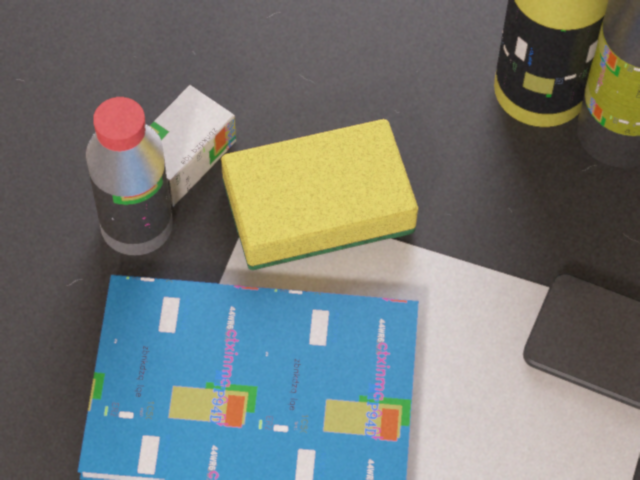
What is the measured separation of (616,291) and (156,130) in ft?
1.044

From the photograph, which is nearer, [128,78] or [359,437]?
[359,437]

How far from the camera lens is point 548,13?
1075 millimetres

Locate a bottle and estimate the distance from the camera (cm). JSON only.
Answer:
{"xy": [129, 179], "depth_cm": 105.2}

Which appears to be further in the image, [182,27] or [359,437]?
[182,27]

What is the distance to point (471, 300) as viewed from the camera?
1.115m

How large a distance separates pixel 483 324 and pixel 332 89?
0.673 ft

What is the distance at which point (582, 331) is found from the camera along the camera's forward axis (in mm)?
1096

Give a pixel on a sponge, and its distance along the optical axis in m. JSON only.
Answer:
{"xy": [319, 194], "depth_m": 1.118}

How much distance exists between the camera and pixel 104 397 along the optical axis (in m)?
1.066

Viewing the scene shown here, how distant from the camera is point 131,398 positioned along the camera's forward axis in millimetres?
1066

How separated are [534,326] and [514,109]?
0.165 metres

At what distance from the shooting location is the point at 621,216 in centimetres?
114.9

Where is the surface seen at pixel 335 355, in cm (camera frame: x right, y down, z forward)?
(1.0, 7.2, 108.1)

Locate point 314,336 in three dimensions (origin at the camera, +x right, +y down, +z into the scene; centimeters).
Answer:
(-0.3, 6.1, 108.8)

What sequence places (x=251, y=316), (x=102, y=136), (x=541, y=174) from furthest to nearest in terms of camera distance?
(x=541, y=174) > (x=251, y=316) > (x=102, y=136)

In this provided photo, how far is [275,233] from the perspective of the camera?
1.103 m

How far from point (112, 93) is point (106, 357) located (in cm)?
20.8

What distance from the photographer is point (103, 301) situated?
1.114m
